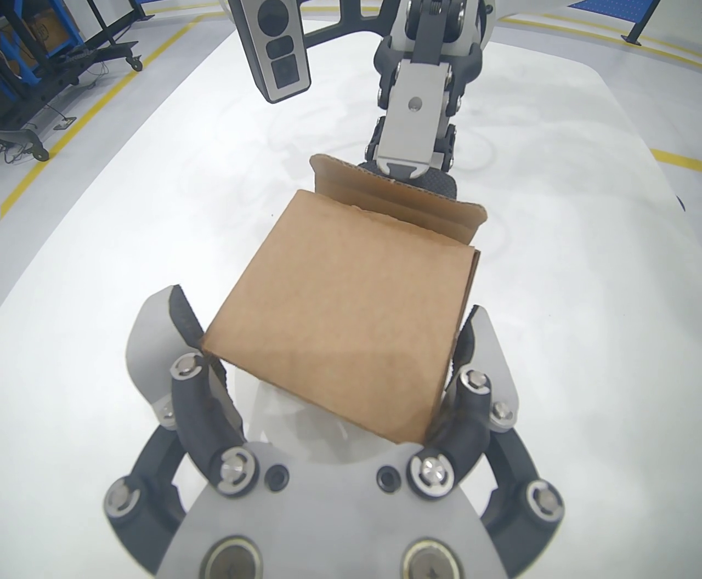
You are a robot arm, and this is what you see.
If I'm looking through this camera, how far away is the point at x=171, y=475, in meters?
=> 0.073 meters
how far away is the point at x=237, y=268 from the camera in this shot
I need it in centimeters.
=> 19.7 centimeters
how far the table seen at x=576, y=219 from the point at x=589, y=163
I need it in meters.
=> 0.098 meters
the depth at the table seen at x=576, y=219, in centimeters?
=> 22.0 centimeters
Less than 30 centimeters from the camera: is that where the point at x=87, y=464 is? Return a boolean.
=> True
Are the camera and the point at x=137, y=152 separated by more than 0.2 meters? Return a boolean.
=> True
